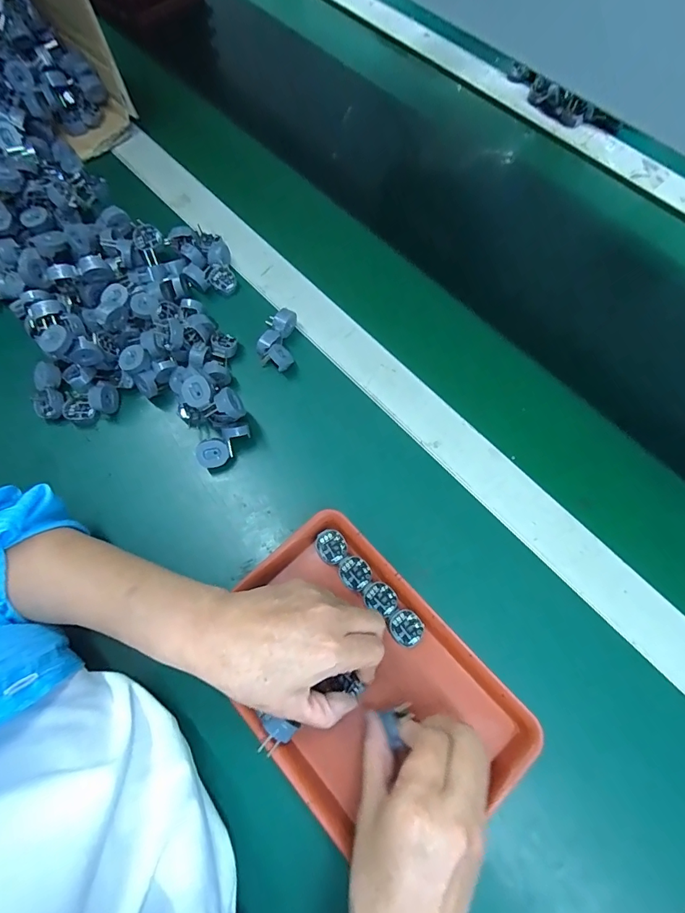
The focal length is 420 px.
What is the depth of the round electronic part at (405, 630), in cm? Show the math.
Opposite edges: (405, 608), (405, 647)
Actual span ≈ 3.1 cm
Apparent span = 647 − 608 = 39 px
Distance = focal length × actual span ÷ apparent span = 420 × 3.1 ÷ 39 = 33.4 cm
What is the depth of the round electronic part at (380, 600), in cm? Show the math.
Opposite edges: (367, 586), (393, 611)
Actual span ≈ 3.0 cm
Apparent span = √((393 − 367)² + (611 − 586)²) = 36 px
Distance = focal length × actual span ÷ apparent span = 420 × 3.0 ÷ 36 = 35.0 cm
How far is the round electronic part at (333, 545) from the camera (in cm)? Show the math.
Opposite edges: (331, 529), (331, 565)
Actual span ≈ 3.2 cm
Apparent span = 565 − 529 = 36 px
Distance = focal length × actual span ÷ apparent span = 420 × 3.2 ÷ 36 = 37.3 cm
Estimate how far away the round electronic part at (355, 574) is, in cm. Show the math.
Opposite edges: (340, 561), (367, 585)
Actual span ≈ 3.0 cm
Apparent span = √((367 − 340)² + (585 − 561)²) = 36 px
Distance = focal length × actual span ÷ apparent span = 420 × 3.0 ÷ 36 = 35.0 cm
